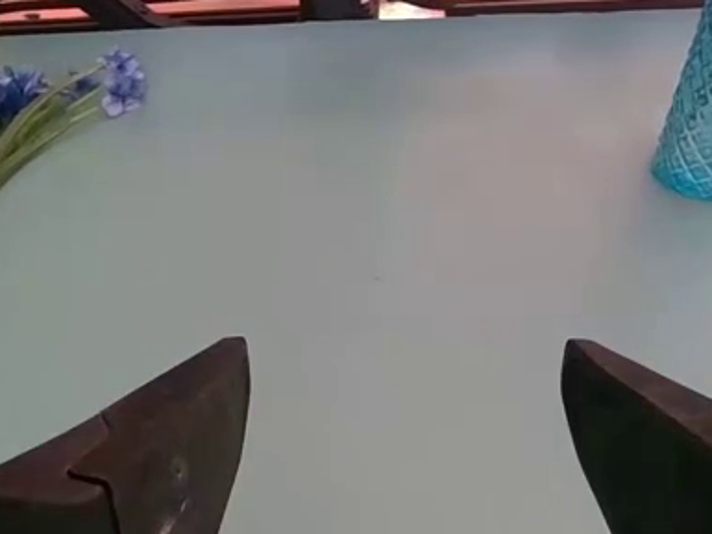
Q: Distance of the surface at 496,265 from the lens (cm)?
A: 29.4
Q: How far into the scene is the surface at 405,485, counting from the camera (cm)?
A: 22.1
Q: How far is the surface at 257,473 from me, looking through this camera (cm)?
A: 22.7
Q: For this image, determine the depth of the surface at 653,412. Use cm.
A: 7.8
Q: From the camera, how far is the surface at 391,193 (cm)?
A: 33.7
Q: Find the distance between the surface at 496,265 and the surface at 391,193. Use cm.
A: 7.7
